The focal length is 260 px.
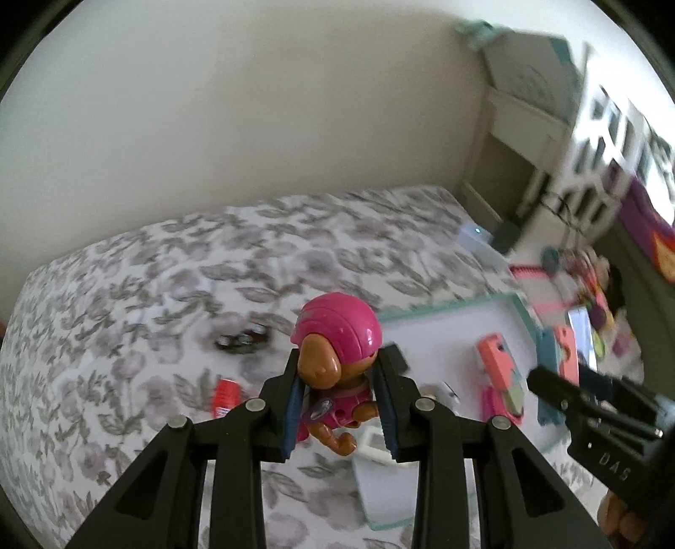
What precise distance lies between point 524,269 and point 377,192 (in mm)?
346

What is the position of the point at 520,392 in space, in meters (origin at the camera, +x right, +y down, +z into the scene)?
(0.211, 0.118, 0.225)

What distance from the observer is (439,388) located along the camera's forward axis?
24.8cm

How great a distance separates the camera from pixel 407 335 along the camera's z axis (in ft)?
1.04

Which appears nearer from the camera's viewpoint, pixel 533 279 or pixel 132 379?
pixel 132 379

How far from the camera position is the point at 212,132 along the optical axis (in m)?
0.39

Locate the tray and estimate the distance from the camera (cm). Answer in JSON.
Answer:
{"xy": [447, 338], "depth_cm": 31.6}

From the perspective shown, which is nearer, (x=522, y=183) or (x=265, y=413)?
(x=265, y=413)

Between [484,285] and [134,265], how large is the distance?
0.63 m

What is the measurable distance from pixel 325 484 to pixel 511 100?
28.48 inches

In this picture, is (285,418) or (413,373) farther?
(413,373)

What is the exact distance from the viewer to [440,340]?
0.32 meters

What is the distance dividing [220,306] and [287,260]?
0.12 meters

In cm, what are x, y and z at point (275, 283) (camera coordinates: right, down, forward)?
(-8.8, -1.0, 36.6)

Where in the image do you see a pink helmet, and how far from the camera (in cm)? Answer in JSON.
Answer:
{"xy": [342, 324], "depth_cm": 10.0}

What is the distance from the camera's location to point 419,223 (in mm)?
463

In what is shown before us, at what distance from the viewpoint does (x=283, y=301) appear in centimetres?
34.7

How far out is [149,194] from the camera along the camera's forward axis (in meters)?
0.43

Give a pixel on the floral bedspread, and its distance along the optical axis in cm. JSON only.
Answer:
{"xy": [169, 296], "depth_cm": 33.4}

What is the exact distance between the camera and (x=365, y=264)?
0.39 meters
